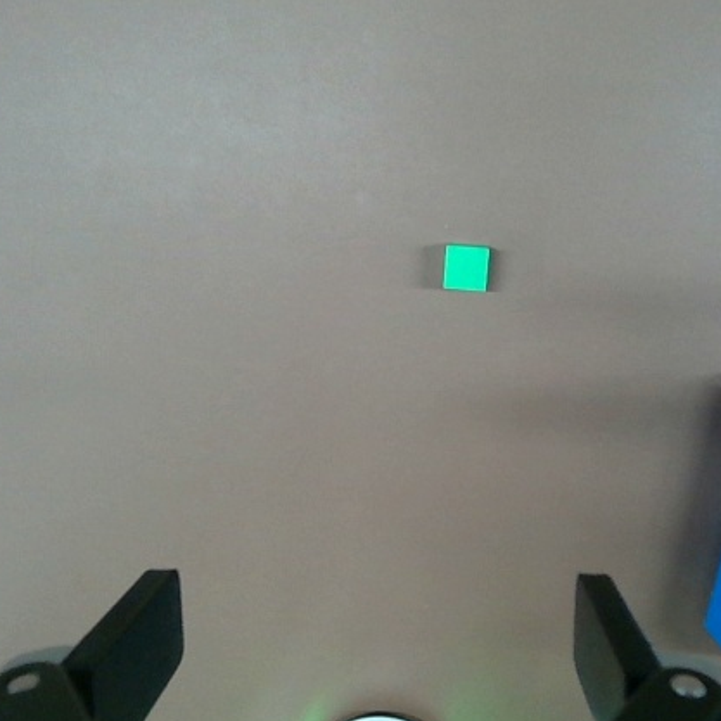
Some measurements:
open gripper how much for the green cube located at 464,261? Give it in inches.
About 1.4in across.
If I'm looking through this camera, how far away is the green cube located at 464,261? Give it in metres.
It's roughly 0.553m from the lens.
